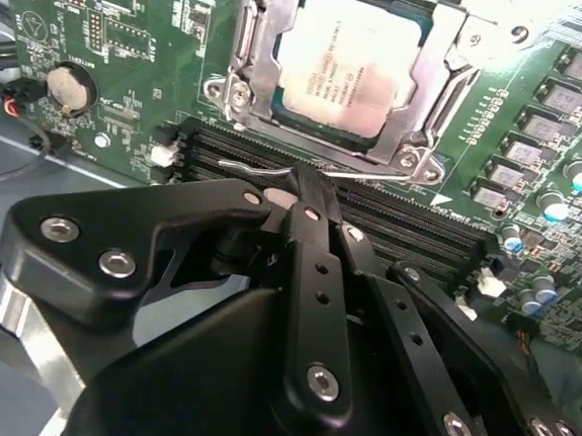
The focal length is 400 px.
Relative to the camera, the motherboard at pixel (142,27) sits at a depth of 16 centimeters.
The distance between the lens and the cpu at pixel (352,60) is 14 centimeters.
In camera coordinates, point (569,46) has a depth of 12 centimeters.
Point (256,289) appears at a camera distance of 9 centimeters.
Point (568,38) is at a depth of 12 centimeters.
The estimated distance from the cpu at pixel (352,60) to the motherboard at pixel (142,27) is 9 centimeters.
